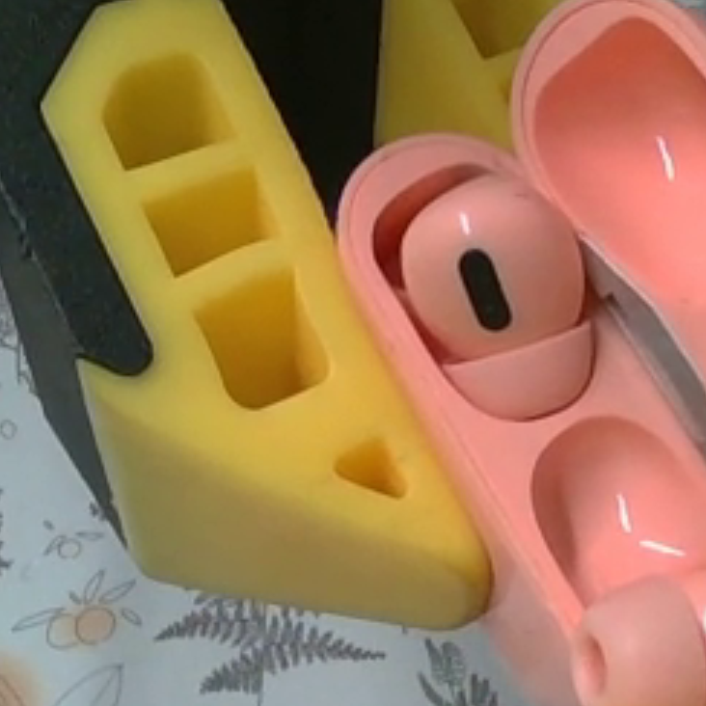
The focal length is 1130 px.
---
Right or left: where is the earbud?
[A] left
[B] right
[B] right

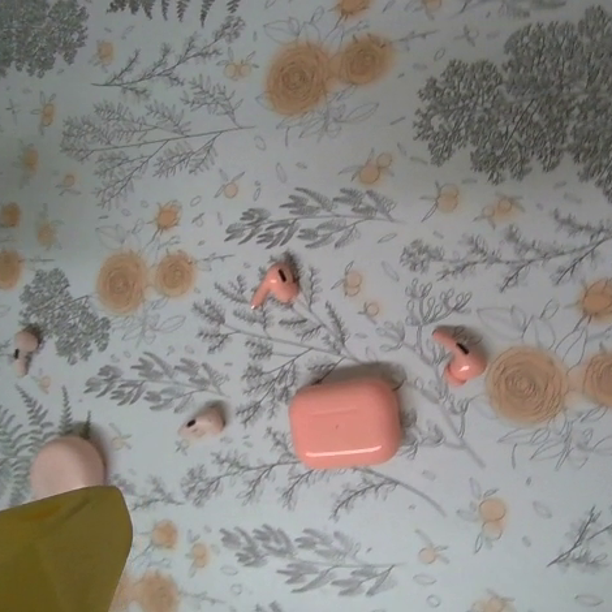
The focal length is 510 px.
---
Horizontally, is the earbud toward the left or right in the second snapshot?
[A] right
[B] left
[A] right

